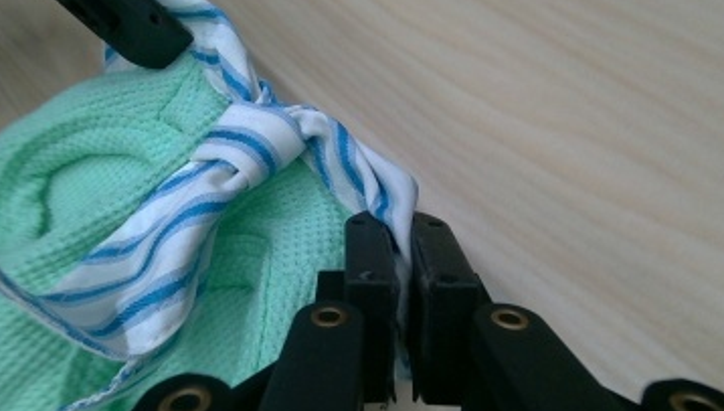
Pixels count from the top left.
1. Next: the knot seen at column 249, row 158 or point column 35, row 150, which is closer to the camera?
The knot seen at column 249, row 158
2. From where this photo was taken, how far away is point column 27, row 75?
19.2 centimetres
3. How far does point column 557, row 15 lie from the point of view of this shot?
20.3 centimetres
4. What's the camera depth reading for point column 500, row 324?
6.7 centimetres
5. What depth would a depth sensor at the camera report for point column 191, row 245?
9.2 centimetres
